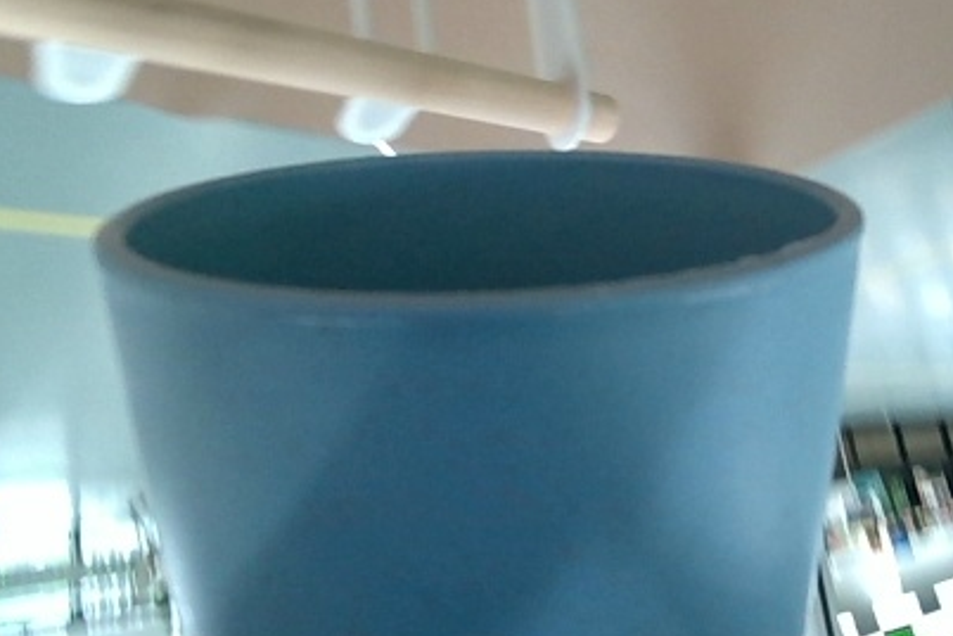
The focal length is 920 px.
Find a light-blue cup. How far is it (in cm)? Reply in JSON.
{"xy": [489, 506], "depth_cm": 7.8}
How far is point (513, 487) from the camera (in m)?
0.078
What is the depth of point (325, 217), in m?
0.128
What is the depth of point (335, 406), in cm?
7.5
